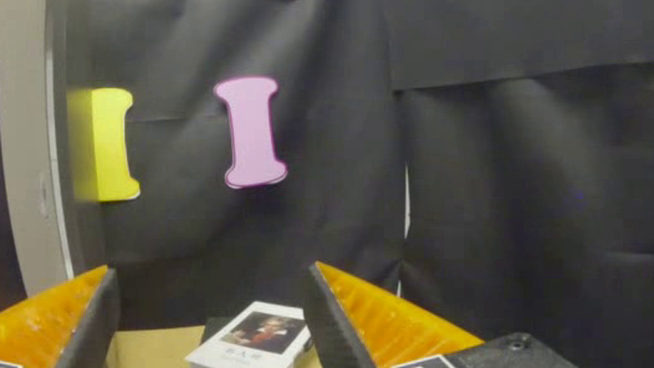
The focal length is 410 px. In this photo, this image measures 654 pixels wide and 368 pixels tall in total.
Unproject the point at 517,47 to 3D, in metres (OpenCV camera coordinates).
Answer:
(0.422, -0.289, 0.730)

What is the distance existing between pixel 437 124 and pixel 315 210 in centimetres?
38.2

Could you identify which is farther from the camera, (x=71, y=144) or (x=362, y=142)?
(x=362, y=142)

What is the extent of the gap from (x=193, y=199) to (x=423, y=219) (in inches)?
23.20

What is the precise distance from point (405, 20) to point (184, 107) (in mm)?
614

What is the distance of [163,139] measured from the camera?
33.97 inches

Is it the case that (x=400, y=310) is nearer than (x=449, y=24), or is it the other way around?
(x=400, y=310)

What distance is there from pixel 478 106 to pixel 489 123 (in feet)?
0.168

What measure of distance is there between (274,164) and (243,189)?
100mm

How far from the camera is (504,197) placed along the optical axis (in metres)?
0.846

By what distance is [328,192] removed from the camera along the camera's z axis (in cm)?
100.0

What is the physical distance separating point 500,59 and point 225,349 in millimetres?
801

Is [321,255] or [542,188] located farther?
[321,255]

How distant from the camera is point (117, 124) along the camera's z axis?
81.9 cm

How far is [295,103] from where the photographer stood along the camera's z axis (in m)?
0.937

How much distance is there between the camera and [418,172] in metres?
1.026

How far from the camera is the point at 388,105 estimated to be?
101.2cm

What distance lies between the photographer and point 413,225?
1.072m

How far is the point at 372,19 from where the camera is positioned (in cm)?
97.1

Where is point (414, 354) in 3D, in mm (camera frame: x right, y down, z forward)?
(26, 51, 95)

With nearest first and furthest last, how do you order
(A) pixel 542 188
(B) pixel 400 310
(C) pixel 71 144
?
(B) pixel 400 310 → (C) pixel 71 144 → (A) pixel 542 188

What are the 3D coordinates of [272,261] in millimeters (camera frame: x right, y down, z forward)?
(-127, 225, 990)

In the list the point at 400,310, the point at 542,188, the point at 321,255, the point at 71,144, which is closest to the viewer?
the point at 400,310
